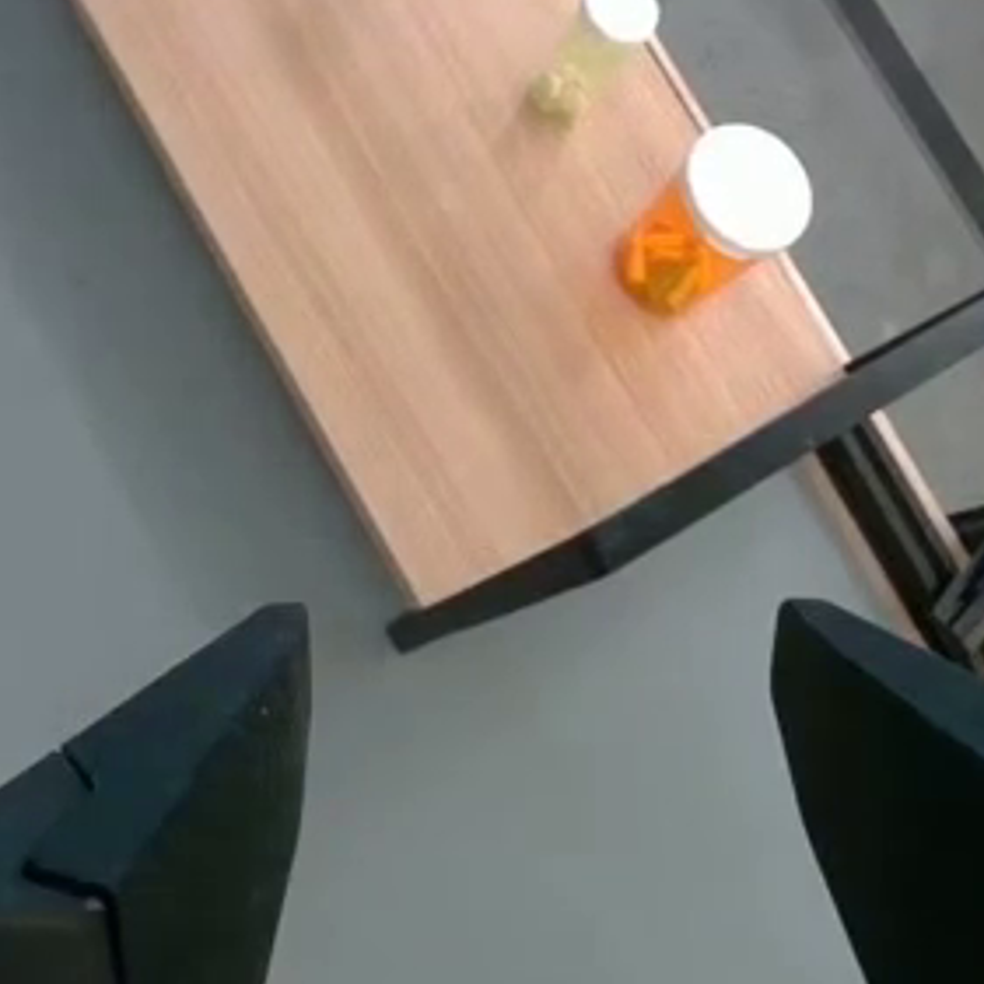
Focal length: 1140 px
How far are the orange bottle at [730, 215] and the pale yellow bottle at [614, 26] from each other?
=> about 7.5 cm
Actual length of the orange bottle at [730, 215], please.
=> about 7.2 cm
How wide should I open the fingers to get around the orange bottle at [730, 215]?
=> about 3.9 cm
